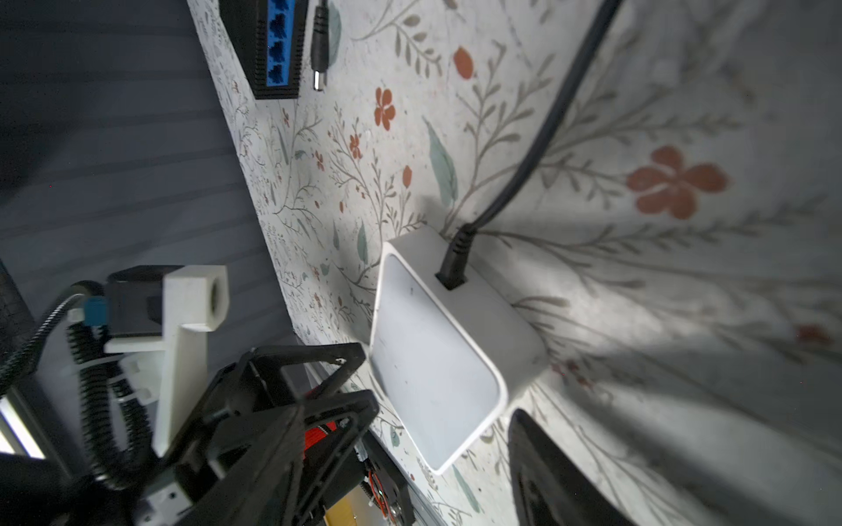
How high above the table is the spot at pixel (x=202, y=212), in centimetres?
Roughly 7.5 centimetres
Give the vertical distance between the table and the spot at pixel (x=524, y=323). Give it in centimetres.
Roughly 0.0 centimetres
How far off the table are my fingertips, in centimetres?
Roughly 4.7 centimetres
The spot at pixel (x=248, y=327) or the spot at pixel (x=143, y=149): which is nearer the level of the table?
The spot at pixel (x=248, y=327)
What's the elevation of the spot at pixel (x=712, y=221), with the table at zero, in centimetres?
Roughly 0.0 centimetres
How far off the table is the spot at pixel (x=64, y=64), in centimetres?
Roughly 16.5 centimetres
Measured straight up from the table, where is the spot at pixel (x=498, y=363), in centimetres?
Roughly 2.0 centimetres
